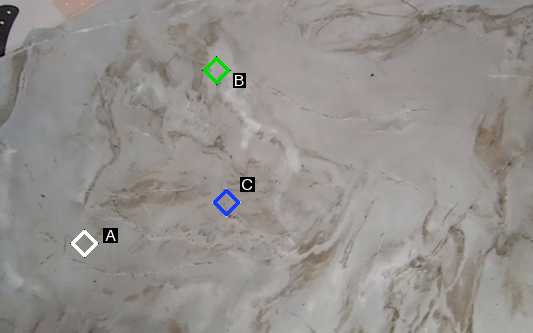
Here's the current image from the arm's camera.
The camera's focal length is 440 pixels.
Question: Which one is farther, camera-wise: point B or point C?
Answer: point B

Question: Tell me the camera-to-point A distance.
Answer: ~13.4 inches

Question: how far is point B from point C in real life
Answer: ~4.6 inches

